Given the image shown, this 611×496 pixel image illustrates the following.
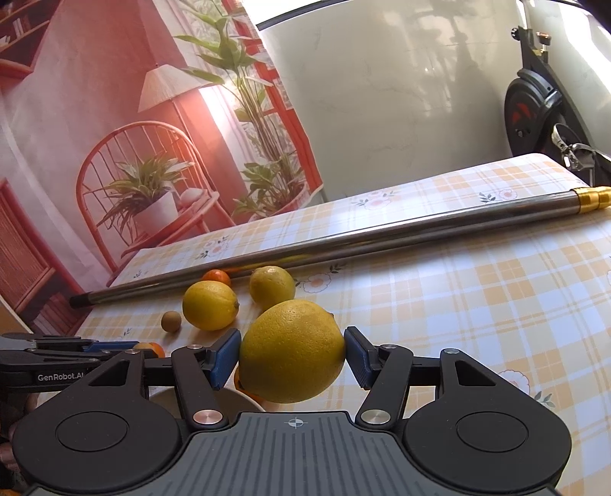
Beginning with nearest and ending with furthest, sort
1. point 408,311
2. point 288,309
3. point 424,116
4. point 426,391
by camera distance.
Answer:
point 288,309, point 426,391, point 408,311, point 424,116

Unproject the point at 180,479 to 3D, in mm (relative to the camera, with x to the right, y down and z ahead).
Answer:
(-20, 38, 38)

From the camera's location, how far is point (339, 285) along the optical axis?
11.34 inches

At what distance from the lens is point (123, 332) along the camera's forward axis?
0.384 meters

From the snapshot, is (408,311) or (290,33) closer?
(408,311)

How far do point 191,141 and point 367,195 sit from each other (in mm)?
635

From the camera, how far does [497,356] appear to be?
0.159 metres

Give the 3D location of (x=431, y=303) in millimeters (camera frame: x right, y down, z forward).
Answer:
(120, 31, 223)

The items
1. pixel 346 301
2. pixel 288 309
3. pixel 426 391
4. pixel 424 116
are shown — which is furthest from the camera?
pixel 424 116

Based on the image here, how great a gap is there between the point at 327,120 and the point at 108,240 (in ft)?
3.381

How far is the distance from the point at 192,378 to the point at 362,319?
0.191 meters

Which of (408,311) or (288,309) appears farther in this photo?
(408,311)

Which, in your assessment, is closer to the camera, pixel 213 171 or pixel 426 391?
pixel 426 391

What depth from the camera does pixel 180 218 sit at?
819mm

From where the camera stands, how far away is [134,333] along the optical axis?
37.0 centimetres

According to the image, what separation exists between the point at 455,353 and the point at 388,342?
0.136m

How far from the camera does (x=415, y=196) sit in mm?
363

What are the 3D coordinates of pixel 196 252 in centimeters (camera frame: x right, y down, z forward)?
(-17.2, -2.6, 49.4)

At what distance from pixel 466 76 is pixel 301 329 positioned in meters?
1.427

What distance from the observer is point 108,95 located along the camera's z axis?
1.863 feet

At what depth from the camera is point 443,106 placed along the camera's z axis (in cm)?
102.2

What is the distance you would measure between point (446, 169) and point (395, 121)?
14.05 inches

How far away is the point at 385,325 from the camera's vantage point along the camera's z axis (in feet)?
0.746
